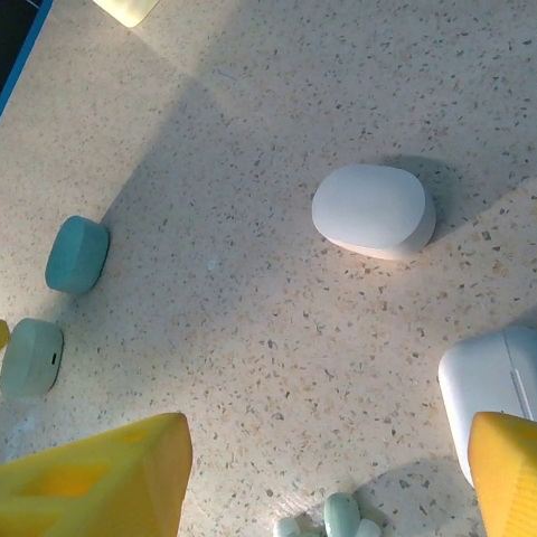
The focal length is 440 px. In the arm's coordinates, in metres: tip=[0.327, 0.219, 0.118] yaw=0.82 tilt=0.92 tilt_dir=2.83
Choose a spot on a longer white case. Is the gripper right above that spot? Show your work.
Longer white case: at (509, 386)
Going straight down, the gripper lands at: (454, 432)
Error right in the image ≈ 0.027 m
Error up in the image ≈ 0.015 m
Image right, in the arm's axes = (cos(yaw), sin(yaw)) = (cos(0.82), sin(0.82)) = (0.682, 0.731)
Image up, in the arm's axes = (-sin(yaw), cos(yaw)) = (-0.731, 0.682)
Move = error right × image right + error up × image up = 0.027 × (0.682, 0.731) + 0.015 × (-0.731, 0.682) = (0.007, 0.030) m
Goal = tip + move = (0.327, 0.219) + (0.007, 0.030) = (0.334, 0.249) m
Length of the move = √(0.007² + 0.030²) = 0.031 m
Lined up (within 0.02 m)? 0.031 ≥ 0.02, so no
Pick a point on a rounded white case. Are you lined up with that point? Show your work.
Rounded white case: at (371, 209)
Going straight down, the gripper lands at: (454, 432)
Error right in the image ≈ -0.019 m
Error up in the image ≈ 0.095 m
Image right, in the arm's axes = (cos(yaw), sin(yaw)) = (cos(0.82), sin(0.82)) = (0.682, 0.731)
Image up, in the arm's axes = (-sin(yaw), cos(yaw)) = (-0.731, 0.682)
Move = error right × image right + error up × image up = -0.019 × (0.682, 0.731) + 0.095 × (-0.731, 0.682) = (-0.082, 0.051) m
Goal = tip + move = (0.327, 0.219) + (-0.082, 0.051) = (0.245, 0.270) m
Length of the move = √((-0.082)² + 0.051²) = 0.097 m
Lined up (within 0.02 m)? 0.097 ≥ 0.02, so no
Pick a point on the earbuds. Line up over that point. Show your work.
Earbuds: at (338, 520)
Going straight down, the gripper lands at: (454, 432)
Error right in the image ≈ -0.050 m
Error up in the image ≈ -0.034 m
Image right, in the arm's axes = (cos(yaw), sin(yaw)) = (cos(0.82), sin(0.82)) = (0.682, 0.731)
Image up, in the arm's axes = (-sin(yaw), cos(yaw)) = (-0.731, 0.682)
Move = error right × image right + error up × image up = -0.050 × (0.682, 0.731) + (-0.034) × (-0.731, 0.682) = (-0.009, -0.060) m
Goal = tip + move = (0.327, 0.219) + (-0.009, -0.060) = (0.318, 0.159) m
Length of the move = √((-0.009)² + (-0.060)²) = 0.061 m
Lined up before the move (within 0.02 m)? 0.061 ≥ 0.02, so no
